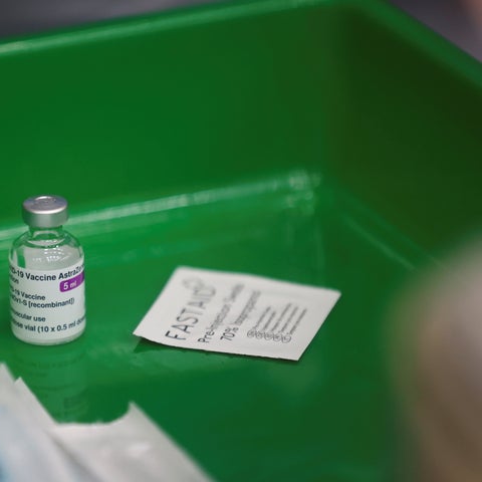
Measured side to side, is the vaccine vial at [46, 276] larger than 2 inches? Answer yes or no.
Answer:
No.
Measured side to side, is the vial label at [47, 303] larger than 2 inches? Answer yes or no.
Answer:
No.
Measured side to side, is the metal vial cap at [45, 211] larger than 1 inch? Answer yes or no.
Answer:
No.
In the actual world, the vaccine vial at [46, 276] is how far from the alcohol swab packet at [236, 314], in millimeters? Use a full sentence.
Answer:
The distance of the vaccine vial at [46, 276] from the alcohol swab packet at [236, 314] is about 64 millimeters.
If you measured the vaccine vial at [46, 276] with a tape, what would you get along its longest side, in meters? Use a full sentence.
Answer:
Judging from the image, the vaccine vial at [46, 276] is about 0.043 meters long.
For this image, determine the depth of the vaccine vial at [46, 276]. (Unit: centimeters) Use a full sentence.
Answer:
Looking through the camera, the vaccine vial at [46, 276] is about 56.5 centimeters away.
